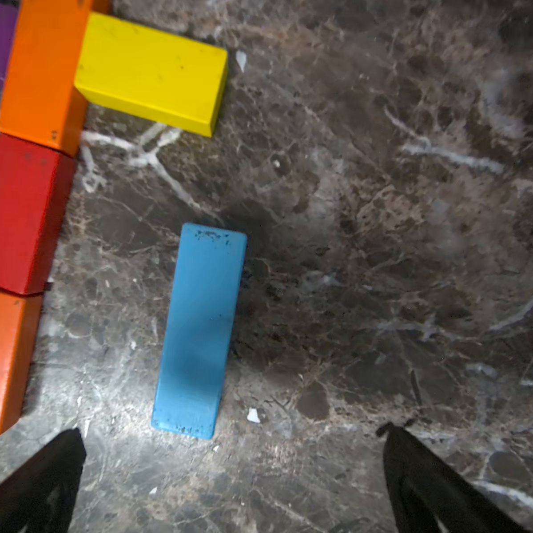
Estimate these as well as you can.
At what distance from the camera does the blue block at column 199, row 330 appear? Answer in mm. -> About 131mm from the camera.
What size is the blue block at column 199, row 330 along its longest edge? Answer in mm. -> Roughly 86mm at its longest.
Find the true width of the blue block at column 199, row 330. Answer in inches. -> I'd say 1.1in.
